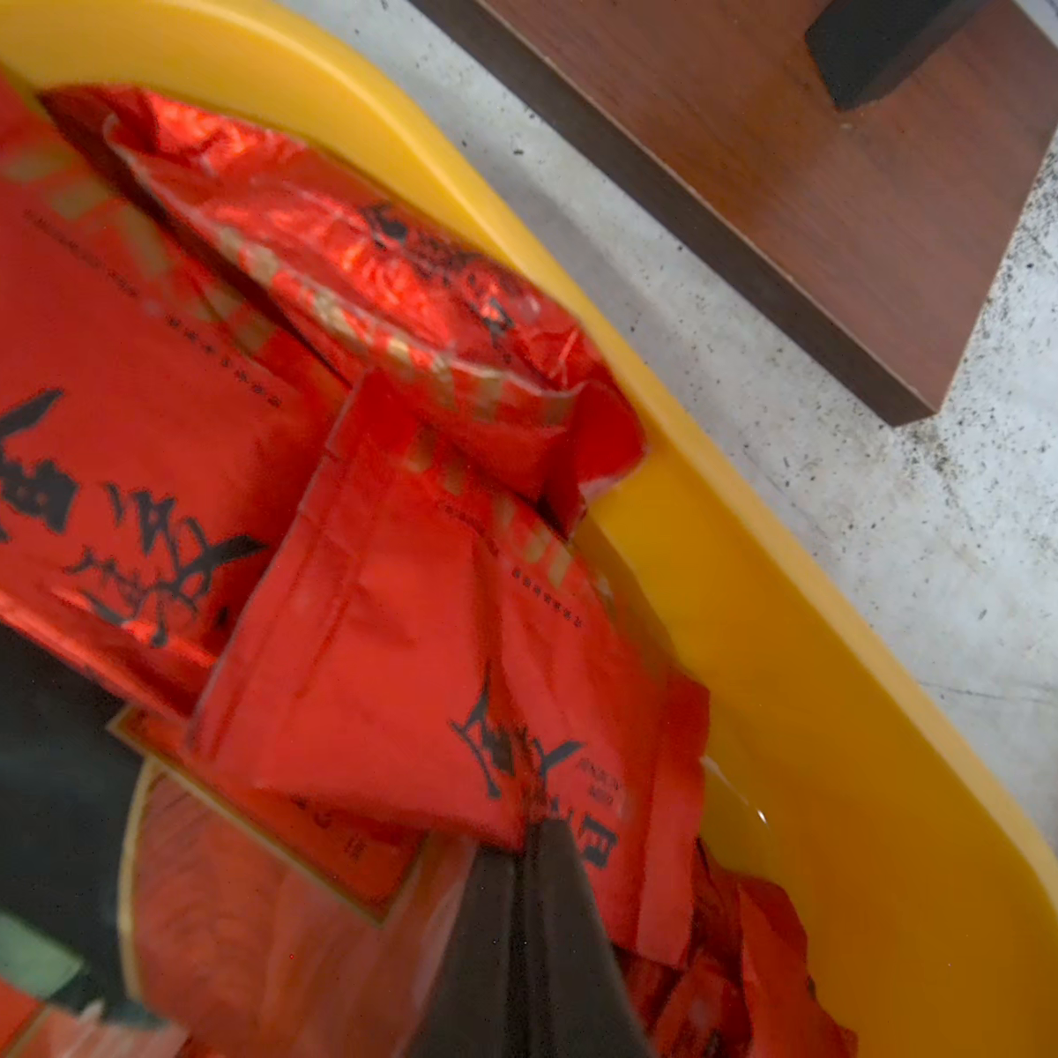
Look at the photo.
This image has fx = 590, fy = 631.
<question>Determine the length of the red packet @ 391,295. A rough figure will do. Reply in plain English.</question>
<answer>Best guess, 9 centimeters.</answer>
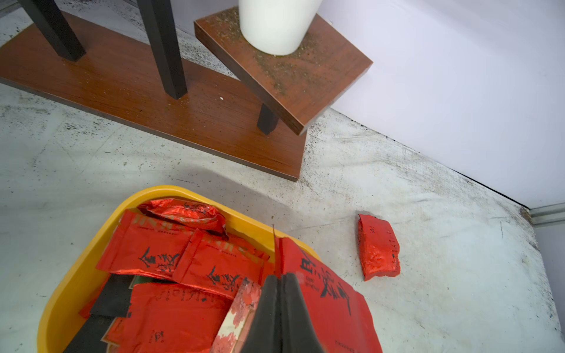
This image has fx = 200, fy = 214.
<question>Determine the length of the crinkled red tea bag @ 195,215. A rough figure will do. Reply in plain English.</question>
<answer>Best guess, 9 centimeters.</answer>
